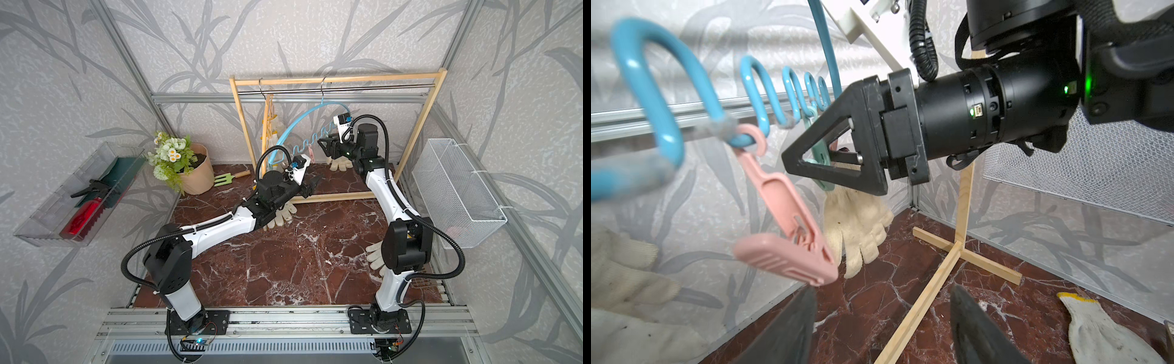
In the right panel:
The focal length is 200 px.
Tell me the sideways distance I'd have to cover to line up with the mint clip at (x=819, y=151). 2.0 inches left
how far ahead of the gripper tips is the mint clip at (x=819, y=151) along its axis 3.8 inches
